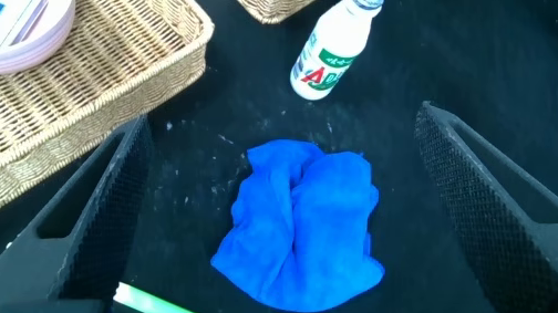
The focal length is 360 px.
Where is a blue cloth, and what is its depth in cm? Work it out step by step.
Position in the image: (291, 256)
Edge pixels: (283, 309), (335, 154)
Size in pixels = sqrt((335 - 283)^2 + (309 - 154)^2) = 163 px
Actual size ≈ 14.5 cm
Distance from the camera = focal length * actual size / size in pixels = 360 * 14.5 / 163 = 32.0 cm
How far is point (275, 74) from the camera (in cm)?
42.2
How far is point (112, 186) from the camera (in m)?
0.09
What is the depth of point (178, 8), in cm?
36.8
